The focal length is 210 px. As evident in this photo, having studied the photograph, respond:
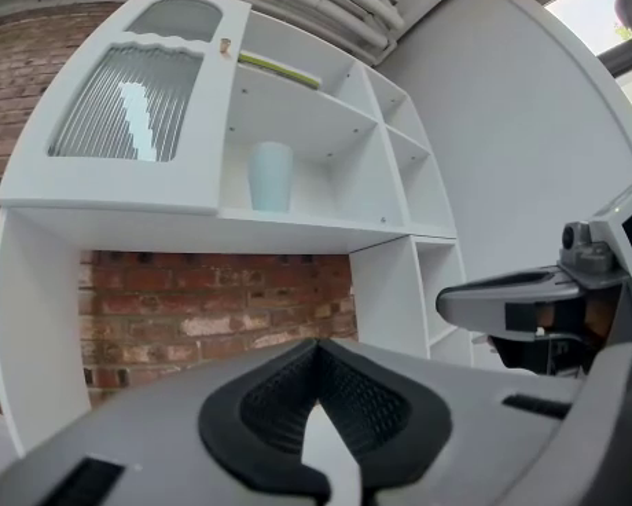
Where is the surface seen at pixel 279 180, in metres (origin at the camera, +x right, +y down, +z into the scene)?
(-0.056, -0.111, 0.304)

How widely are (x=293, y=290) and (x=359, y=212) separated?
0.981ft

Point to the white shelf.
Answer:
(307, 213)

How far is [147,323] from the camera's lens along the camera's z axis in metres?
0.40

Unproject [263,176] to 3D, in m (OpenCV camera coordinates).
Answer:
(-0.081, -0.116, 0.299)

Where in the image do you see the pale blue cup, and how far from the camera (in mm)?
[269, 176], 299 mm

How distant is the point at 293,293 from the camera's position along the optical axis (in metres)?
0.61

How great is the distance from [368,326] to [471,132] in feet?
3.21

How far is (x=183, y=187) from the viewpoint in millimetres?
211

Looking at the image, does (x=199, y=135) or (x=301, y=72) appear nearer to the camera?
(x=199, y=135)

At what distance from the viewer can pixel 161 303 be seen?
1.389ft

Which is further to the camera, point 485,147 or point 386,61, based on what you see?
point 386,61

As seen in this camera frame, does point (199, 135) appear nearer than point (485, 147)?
Yes

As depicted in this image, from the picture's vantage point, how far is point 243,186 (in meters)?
0.52

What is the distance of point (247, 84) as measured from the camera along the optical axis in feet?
1.12

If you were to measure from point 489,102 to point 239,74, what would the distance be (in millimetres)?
1061

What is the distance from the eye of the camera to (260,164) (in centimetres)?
30.1

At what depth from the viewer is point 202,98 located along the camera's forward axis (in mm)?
236

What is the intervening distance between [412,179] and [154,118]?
2.551 feet
